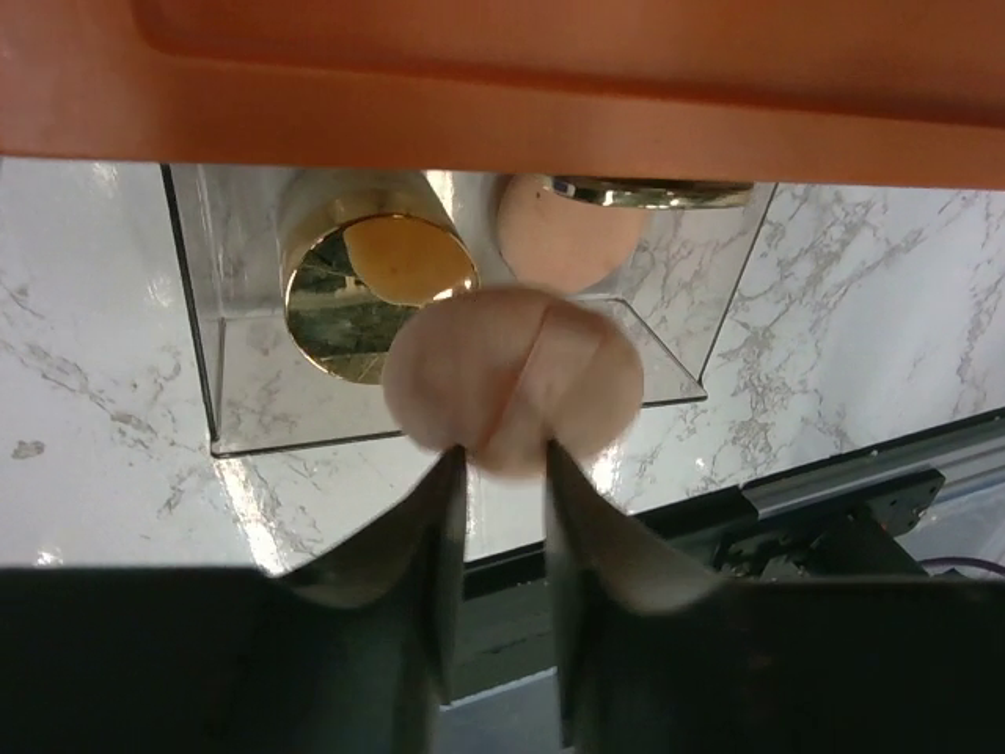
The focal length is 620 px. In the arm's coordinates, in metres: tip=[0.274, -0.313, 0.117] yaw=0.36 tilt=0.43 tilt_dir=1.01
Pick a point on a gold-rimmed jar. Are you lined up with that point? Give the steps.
Gold-rimmed jar: at (374, 250)
Going straight down, the gripper lands at: (504, 456)
Offset right in the picture ≈ -0.017 m
Offset up in the picture ≈ 0.036 m
Picture right, in the arm's axes = (cos(yaw), sin(yaw)) = (cos(0.36), sin(0.36)) = (0.936, 0.352)
Picture up, in the arm's axes = (-sin(yaw), cos(yaw)) = (-0.352, 0.936)
Move = offset right · picture right + offset up · picture up = -0.017 · (0.936, 0.352) + 0.036 · (-0.352, 0.936) = (-0.029, 0.028) m
Goal = tip + move = (0.274, -0.313) + (-0.029, 0.028) = (0.245, -0.285) m
Distance to move = √((-0.029)² + 0.028²) = 0.040 m
Lined up (within 0.02 m)? 0.040 ≥ 0.02, so no
